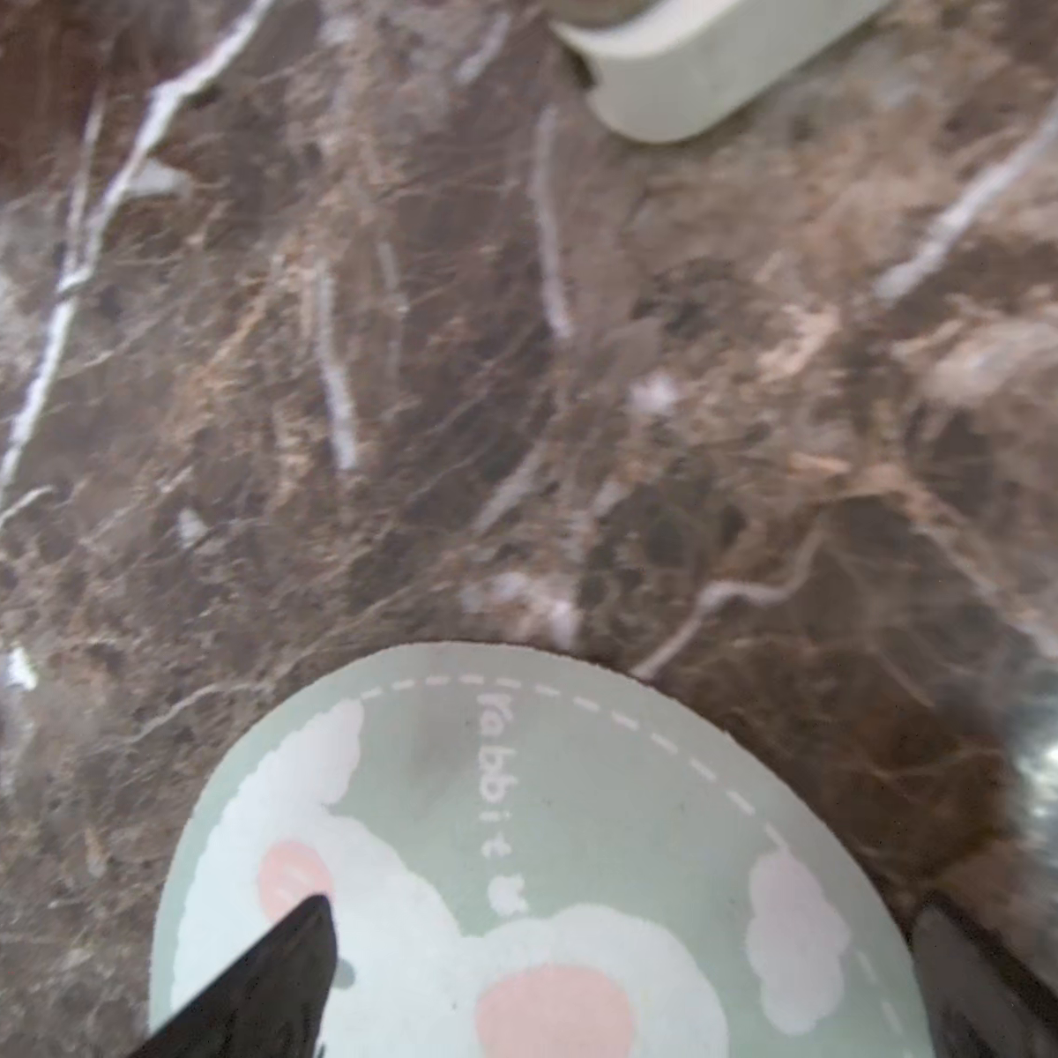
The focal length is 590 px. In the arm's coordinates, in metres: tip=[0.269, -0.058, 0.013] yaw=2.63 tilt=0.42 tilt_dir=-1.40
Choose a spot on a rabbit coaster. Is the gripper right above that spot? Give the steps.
Rabbit coaster: pixel (511, 825)
Going straight down, the gripper lands at: (634, 836)
Error right in the picture ≈ -0.023 m
Error up in the picture ≈ -0.002 m
Picture right, in the arm's axes = (cos(yaw), sin(yaw)) = (cos(2.63), sin(2.63)) = (-0.872, 0.490)
Picture up, in the arm's axes = (-sin(yaw), cos(yaw)) = (-0.490, -0.872)
Move = error right × picture right + error up × picture up = -0.023 × (-0.872, 0.490) + (-0.002) × (-0.490, -0.872) = (0.021, -0.010) m
Target = tip + move = (0.269, -0.058) + (0.021, -0.010) = (0.290, -0.068) m
Length of the move = √(0.021² + (-0.010)²) = 0.023 m
Lined up (within 0.02 m)? 0.023 ≥ 0.02, so no
